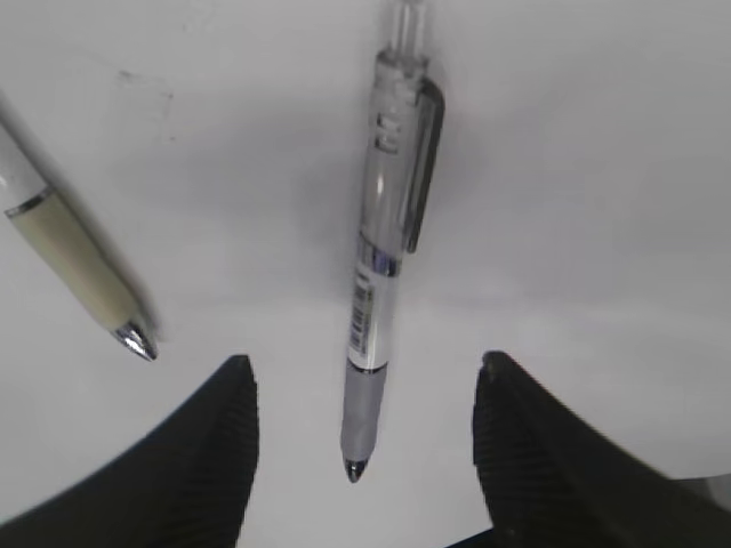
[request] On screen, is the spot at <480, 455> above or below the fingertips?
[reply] Below
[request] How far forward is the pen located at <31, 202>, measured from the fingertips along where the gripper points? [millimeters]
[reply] Approximately 29mm
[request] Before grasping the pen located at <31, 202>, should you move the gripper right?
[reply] Nope
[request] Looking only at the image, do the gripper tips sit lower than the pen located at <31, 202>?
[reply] Yep
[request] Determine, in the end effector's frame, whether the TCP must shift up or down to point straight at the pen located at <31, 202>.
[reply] Up
